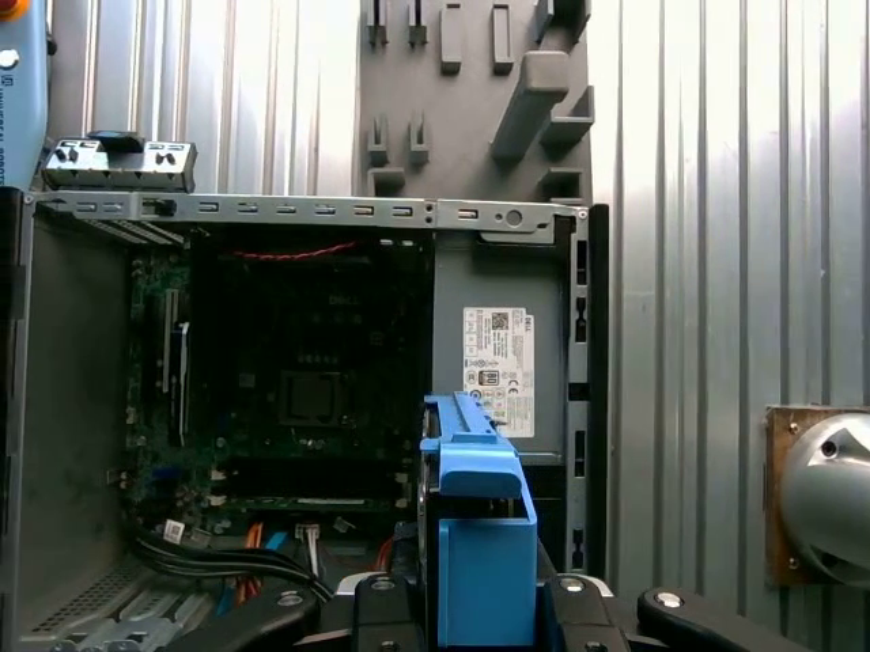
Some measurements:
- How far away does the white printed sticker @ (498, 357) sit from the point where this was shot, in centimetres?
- 32.1 centimetres.
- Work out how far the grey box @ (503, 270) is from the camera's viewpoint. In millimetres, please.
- 322 millimetres.
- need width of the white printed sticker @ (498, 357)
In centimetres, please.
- 4.1 centimetres.
